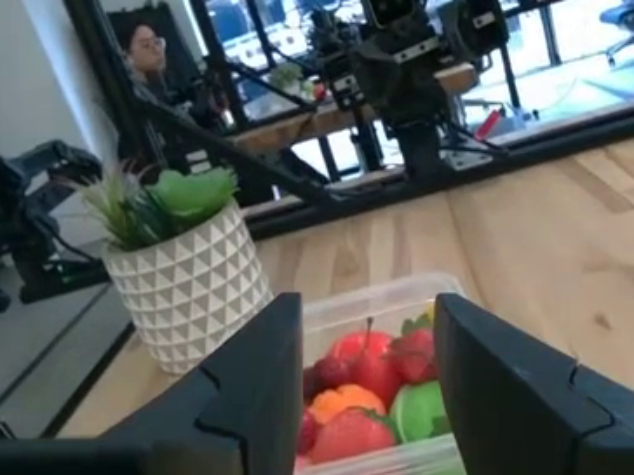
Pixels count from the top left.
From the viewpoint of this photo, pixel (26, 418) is 53.2 cm away.
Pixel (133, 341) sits 61.8 cm from the camera.
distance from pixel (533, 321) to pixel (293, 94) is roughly 174.3 cm
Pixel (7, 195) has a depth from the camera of 80.7 cm.
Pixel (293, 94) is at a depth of 204.2 cm.
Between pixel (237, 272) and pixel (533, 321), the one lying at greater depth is pixel (237, 272).
